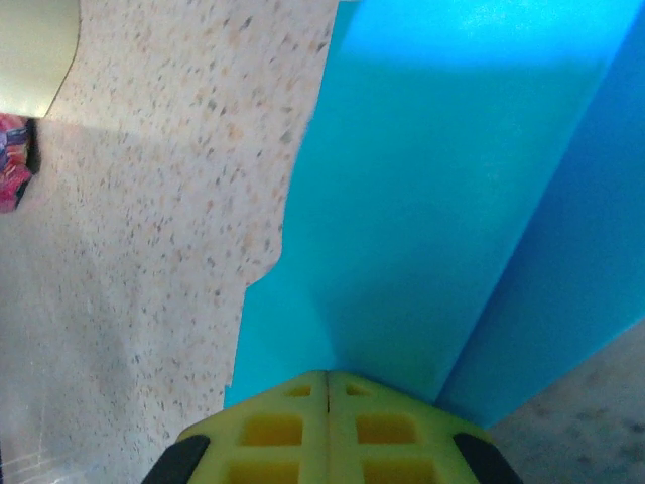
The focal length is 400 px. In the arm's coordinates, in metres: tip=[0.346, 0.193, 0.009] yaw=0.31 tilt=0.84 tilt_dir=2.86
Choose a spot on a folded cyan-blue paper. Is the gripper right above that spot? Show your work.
Folded cyan-blue paper: at (433, 202)
Where the gripper would land: (329, 392)
Error right in the image ≈ 0.028 m
Error up in the image ≈ 0.042 m
Image right, in the arm's axes = (cos(yaw), sin(yaw)) = (cos(0.31), sin(0.31)) = (0.952, 0.305)
Image up, in the arm's axes = (-sin(yaw), cos(yaw)) = (-0.305, 0.952)
Move = error right × image right + error up × image up = 0.028 × (0.952, 0.305) + 0.042 × (-0.305, 0.952) = (0.014, 0.049) m
Target = tip + move = (0.346, 0.193) + (0.014, 0.049) = (0.360, 0.242) m
Distance to move = √(0.014² + 0.049²) = 0.051 m
Lined up (within 0.02 m)? 0.051 ≥ 0.02, so no
